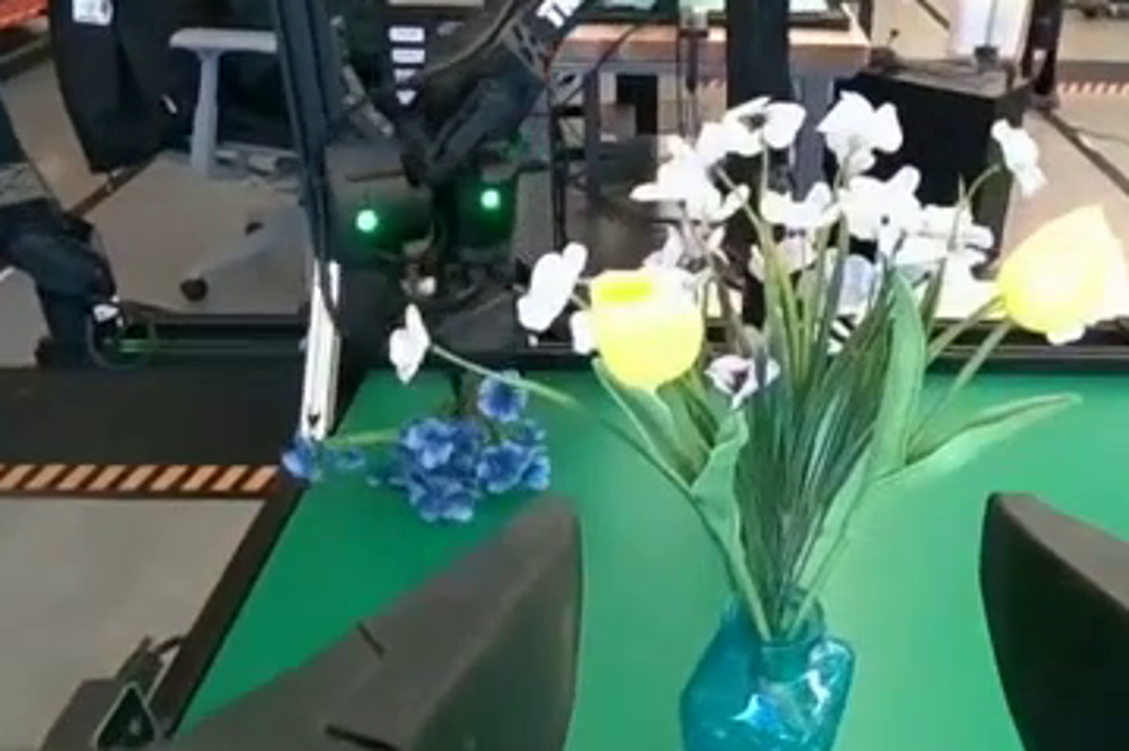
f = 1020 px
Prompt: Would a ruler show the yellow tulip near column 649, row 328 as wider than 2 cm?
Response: yes

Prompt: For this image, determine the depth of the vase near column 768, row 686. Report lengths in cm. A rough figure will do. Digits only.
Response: 46

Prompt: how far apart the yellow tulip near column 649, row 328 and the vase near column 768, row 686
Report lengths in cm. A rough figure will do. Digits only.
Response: 22

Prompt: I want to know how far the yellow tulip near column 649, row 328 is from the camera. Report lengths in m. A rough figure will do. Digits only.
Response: 0.31

